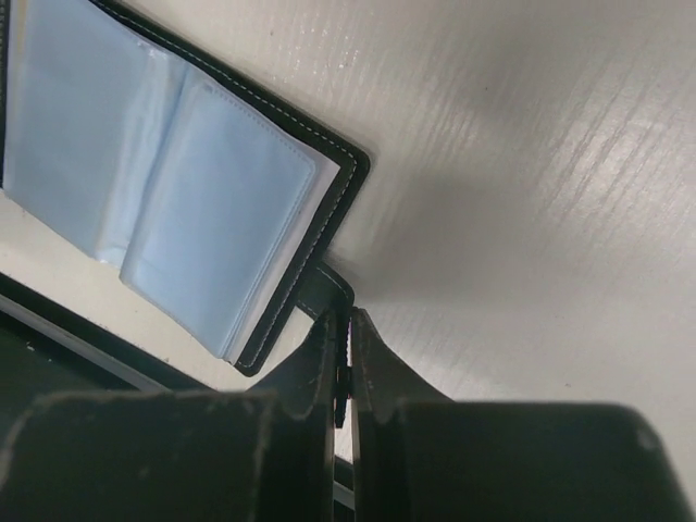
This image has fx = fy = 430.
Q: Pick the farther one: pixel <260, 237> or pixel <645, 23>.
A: Pixel <260, 237>.
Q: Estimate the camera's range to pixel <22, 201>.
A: About 7.2 inches.
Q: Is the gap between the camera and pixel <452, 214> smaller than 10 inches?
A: Yes.
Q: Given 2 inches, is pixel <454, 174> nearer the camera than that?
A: No.
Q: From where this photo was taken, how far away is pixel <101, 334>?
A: About 8.5 inches.
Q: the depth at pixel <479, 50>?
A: About 4.6 inches.
